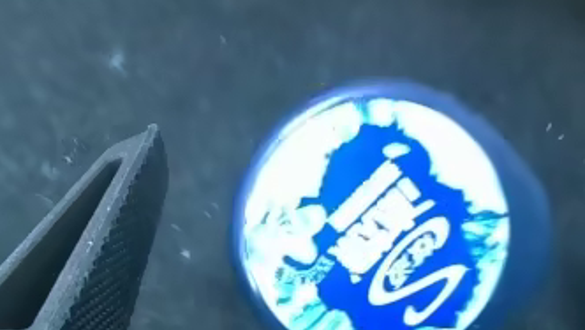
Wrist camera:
the spot at 388,2 depth (from camera)	7 inches
the spot at 23,210 z-depth	7 inches
the spot at 252,126 camera range	7 inches
measured depth of the spot at 513,127	7 inches
distance from camera to the spot at 261,293	3 inches
the spot at 337,187 depth	3 inches
the spot at 337,187 ↔ the spot at 379,4 distance	4 inches
